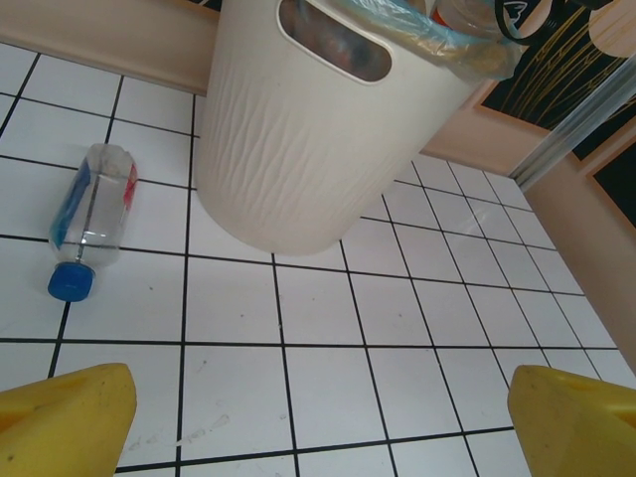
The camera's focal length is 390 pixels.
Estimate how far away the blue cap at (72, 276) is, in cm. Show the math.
True span ≈ 3.3 cm
Opposite edges: (65, 300), (77, 262)
Apparent span = √((77 − 65)² + (300 − 262)²) = 40 px
Depth = focal length × true span / apparent span = 390 × 3.3 / 40 = 32.2 cm
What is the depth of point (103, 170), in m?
0.381
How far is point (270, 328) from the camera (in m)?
0.412
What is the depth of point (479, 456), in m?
0.419
